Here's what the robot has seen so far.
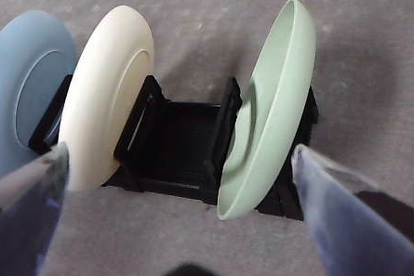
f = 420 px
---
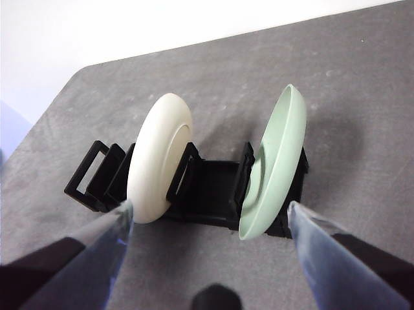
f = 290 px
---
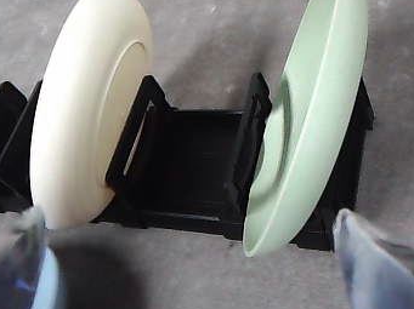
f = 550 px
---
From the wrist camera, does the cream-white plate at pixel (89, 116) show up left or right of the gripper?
Left.
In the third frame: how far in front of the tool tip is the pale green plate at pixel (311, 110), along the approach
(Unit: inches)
About 5.3 inches.
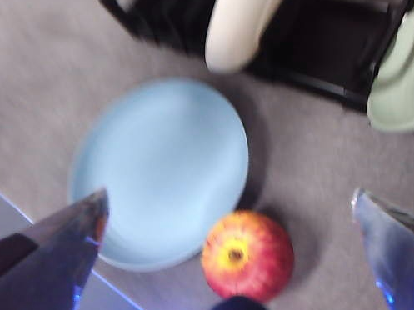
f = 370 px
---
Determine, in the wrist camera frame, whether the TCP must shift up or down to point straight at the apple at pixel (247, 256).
Down.
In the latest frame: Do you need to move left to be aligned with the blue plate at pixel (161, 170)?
Yes.
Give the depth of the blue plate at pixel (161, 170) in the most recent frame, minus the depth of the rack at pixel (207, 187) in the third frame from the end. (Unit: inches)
-3.6 inches.
